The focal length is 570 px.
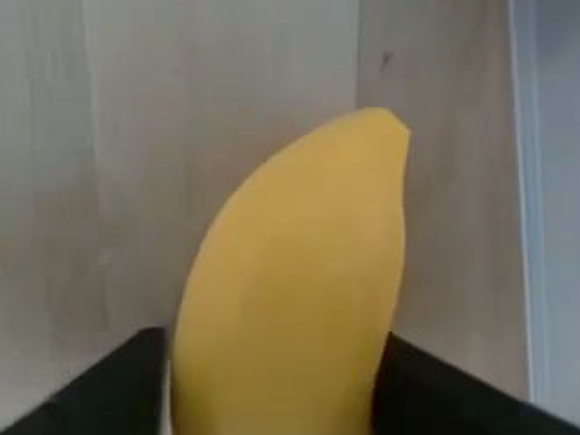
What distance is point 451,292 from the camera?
115mm

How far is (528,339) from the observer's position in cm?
12.1

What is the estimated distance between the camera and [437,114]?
0.11 metres

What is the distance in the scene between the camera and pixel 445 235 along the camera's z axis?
11.3cm

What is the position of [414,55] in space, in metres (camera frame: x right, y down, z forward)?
(0.021, -0.028, 0.104)

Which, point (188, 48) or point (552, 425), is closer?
point (552, 425)

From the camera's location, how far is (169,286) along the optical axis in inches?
4.10

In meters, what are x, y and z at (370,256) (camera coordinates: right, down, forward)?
(0.012, 0.006, 0.089)

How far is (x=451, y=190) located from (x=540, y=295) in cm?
3.0

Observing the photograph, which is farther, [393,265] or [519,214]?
[519,214]

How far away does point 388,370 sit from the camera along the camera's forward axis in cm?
9.3

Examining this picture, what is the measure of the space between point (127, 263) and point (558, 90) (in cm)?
8.4

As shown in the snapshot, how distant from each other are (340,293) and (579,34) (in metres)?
0.07

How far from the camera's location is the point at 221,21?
9.7 centimetres

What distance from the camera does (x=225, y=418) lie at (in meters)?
0.09

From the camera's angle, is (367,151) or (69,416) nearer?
(69,416)

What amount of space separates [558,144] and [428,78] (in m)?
0.03

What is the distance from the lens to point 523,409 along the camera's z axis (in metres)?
0.08

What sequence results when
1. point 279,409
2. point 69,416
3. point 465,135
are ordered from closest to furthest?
point 69,416 → point 279,409 → point 465,135

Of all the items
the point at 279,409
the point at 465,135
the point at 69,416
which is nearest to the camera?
the point at 69,416

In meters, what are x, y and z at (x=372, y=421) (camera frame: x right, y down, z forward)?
(0.014, 0.035, 0.098)

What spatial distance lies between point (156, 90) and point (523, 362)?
0.299 ft

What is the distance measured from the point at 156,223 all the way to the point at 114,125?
0.02 metres
